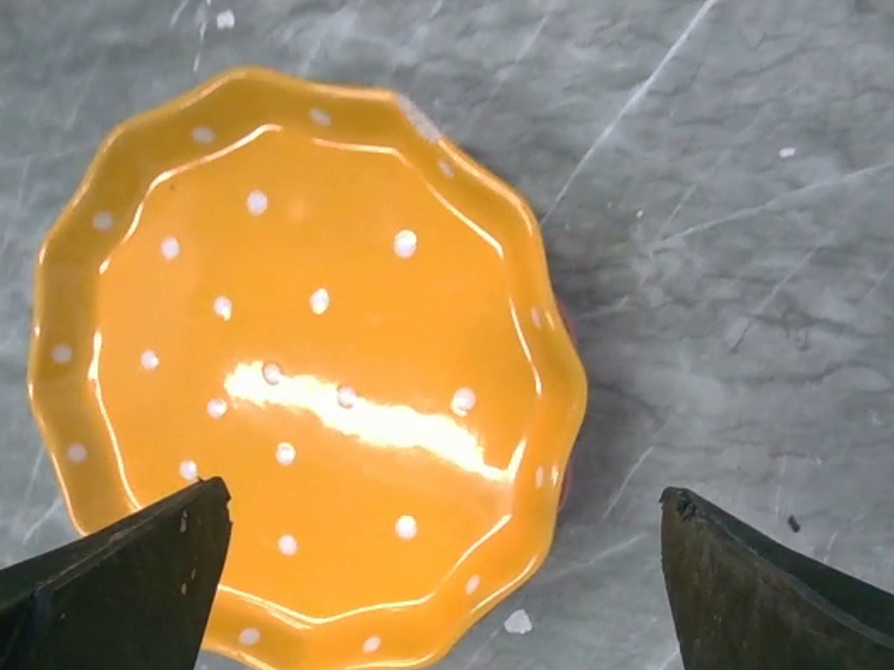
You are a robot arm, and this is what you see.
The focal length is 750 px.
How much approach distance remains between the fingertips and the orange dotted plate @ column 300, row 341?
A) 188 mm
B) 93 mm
B
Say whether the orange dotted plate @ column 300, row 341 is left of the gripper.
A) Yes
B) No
A
